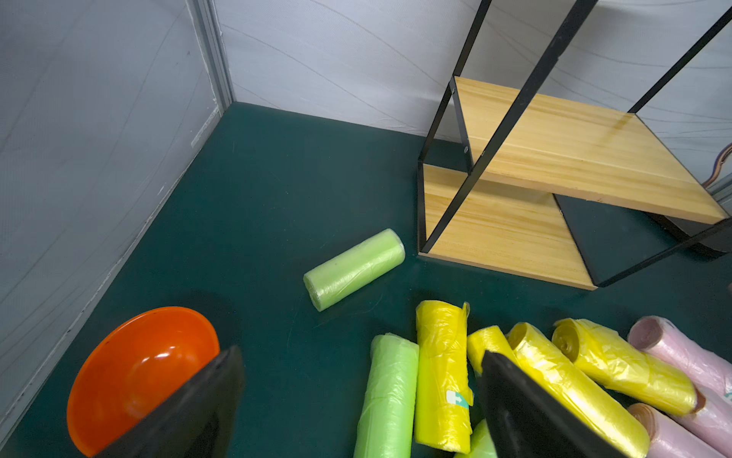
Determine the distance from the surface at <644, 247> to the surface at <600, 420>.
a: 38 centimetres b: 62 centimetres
a
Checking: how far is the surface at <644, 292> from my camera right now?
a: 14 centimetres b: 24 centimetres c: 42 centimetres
c
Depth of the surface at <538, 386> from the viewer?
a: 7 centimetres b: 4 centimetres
a
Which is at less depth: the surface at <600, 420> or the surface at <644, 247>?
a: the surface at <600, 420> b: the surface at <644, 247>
a
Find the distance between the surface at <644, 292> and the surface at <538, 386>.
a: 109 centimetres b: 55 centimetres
b
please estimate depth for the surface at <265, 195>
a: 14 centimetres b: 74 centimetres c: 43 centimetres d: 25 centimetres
c
